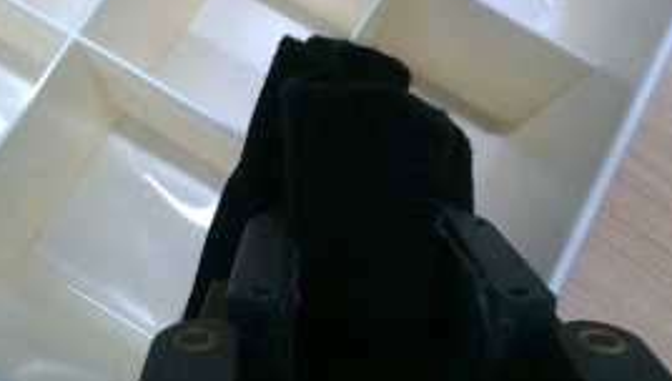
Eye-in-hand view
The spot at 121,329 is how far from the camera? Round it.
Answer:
16 cm
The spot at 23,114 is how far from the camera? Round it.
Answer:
12 cm
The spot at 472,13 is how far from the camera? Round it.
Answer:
15 cm
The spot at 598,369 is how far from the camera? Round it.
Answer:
6 cm
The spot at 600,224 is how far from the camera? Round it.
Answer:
19 cm
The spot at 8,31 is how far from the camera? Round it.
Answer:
16 cm
